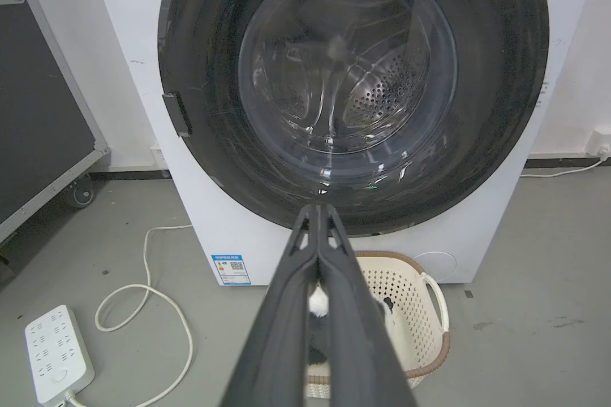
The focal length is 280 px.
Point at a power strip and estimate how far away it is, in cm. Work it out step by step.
Position in the image: (57, 353)
Edges: (30, 366), (85, 346)
Size in pixels = √((85 - 30)² + (366 - 346)²) = 59 px
Actual size ≈ 11.5 cm
Depth = focal length · actual size / size in pixels = 280 · 11.5 / 59 = 54.6 cm
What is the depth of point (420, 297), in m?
0.526
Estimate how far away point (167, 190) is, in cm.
109.3
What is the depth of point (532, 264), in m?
0.710
